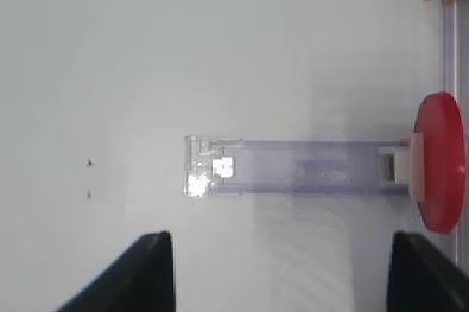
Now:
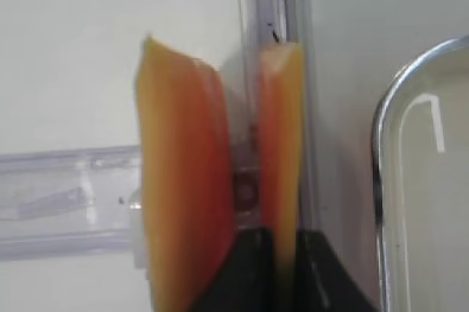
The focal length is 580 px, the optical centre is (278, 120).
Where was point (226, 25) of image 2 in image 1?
out of view
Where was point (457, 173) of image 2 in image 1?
out of view
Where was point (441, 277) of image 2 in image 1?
out of view
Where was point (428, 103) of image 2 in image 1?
out of view
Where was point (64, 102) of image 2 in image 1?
out of view
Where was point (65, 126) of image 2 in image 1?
out of view
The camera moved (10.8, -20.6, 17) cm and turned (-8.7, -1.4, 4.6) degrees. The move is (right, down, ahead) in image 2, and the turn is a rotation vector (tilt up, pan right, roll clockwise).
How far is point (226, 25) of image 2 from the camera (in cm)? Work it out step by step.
Same point in image 1: out of view, so can't triangulate
Depth by eye ≈ 18.5 cm
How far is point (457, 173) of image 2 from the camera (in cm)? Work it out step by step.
Same point in image 1: out of view, so can't triangulate
Depth by eye ≈ 19.1 cm
